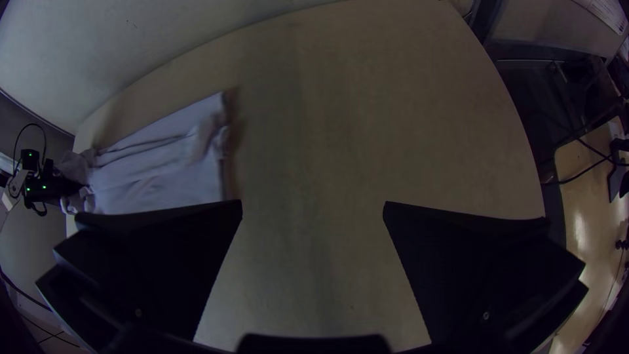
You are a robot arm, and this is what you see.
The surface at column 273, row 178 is 0.000 metres above the work surface.
